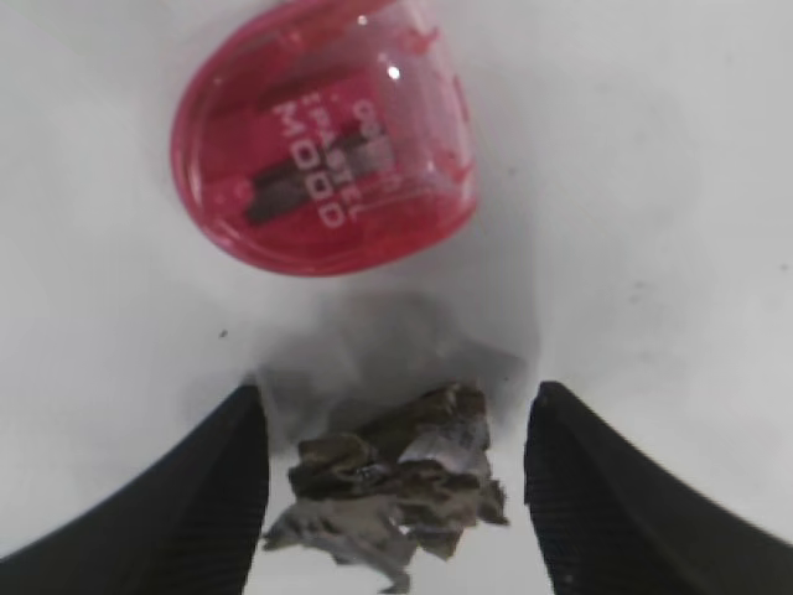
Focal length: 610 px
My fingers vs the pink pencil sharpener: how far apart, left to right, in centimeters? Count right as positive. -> -0.9
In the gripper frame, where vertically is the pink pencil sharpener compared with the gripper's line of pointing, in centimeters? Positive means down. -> -5.2
